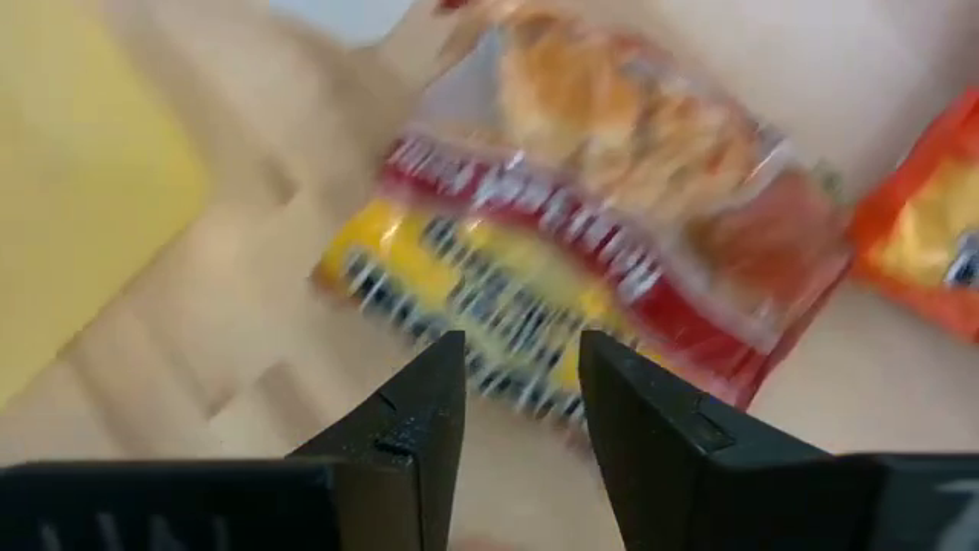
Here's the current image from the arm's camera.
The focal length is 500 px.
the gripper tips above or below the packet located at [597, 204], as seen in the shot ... below
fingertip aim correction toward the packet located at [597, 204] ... 0.7 inches to the right, 1.1 inches up
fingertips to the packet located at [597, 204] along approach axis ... 1.1 inches
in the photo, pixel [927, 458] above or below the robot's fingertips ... below
